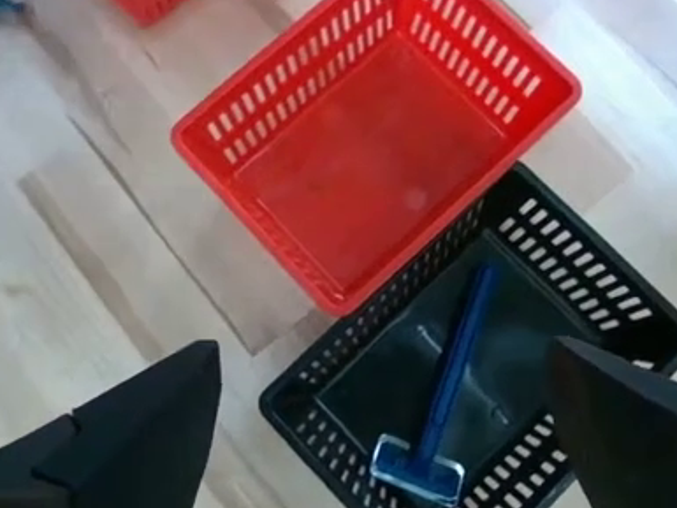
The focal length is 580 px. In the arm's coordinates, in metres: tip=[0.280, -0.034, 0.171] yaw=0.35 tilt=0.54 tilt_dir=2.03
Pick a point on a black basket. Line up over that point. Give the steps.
Black basket: at (487, 406)
Spot straight below the gripper: (387, 375)
Error right in the image ≈ 0.050 m
Error up in the image ≈ -0.015 m
Image right, in the arm's axes = (cos(yaw), sin(yaw)) = (cos(0.35), sin(0.35)) = (0.939, 0.343)
Image up, in the arm's axes = (-sin(yaw), cos(yaw)) = (-0.343, 0.939)
Move = error right * image right + error up * image up = 0.050 * (0.939, 0.343) + (-0.015) * (-0.343, 0.939) = (0.052, 0.003) m
New position = tip + move = (0.280, -0.034) + (0.052, 0.003) = (0.332, -0.031) m
Distance to move = sqrt(0.052^2 + 0.003^2) = 0.052 m
Lined up to begin with (within 0.02 m)? 0.052 >= 0.02, so no
